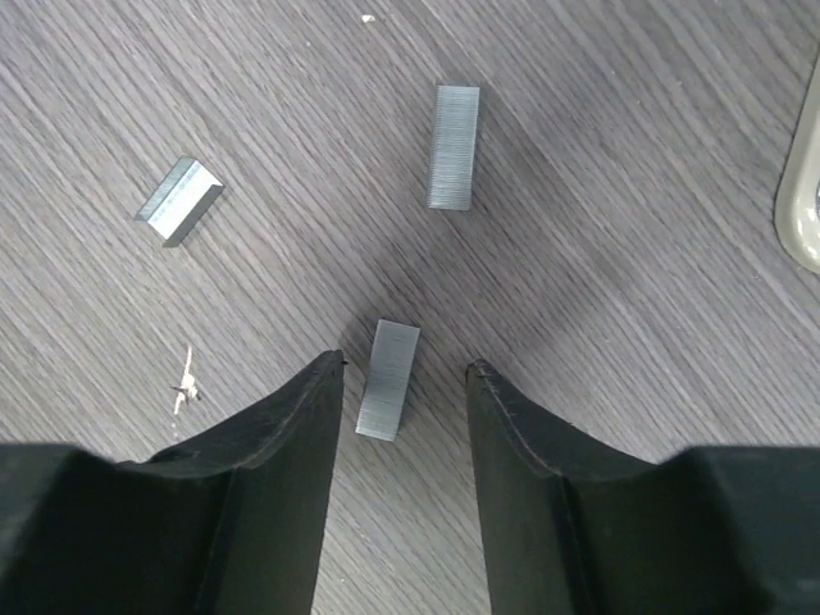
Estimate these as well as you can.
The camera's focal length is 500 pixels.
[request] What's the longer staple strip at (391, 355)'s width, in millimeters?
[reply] 12 mm.
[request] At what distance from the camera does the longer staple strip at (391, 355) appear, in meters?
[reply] 0.152 m.
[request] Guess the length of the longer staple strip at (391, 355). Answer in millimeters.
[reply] 37 mm.
